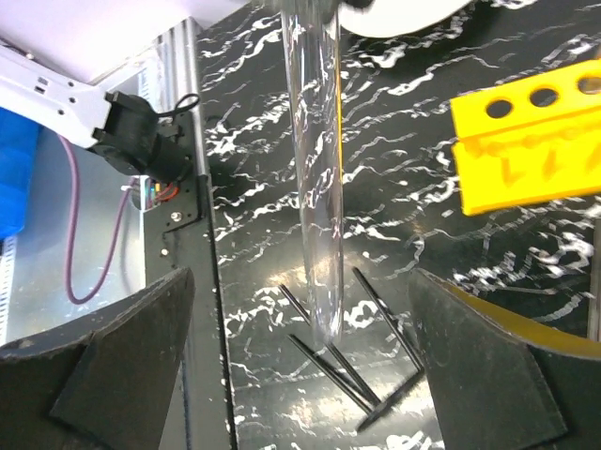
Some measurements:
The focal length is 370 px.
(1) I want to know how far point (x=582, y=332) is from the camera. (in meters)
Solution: approximately 0.31 meters
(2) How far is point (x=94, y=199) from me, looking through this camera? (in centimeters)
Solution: approximately 64 centimeters
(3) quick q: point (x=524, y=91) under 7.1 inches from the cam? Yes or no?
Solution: no
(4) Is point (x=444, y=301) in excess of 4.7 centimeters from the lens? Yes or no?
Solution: yes
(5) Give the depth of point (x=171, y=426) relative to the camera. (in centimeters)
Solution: approximately 45 centimeters
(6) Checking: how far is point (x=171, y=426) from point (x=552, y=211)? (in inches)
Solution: approximately 19 inches
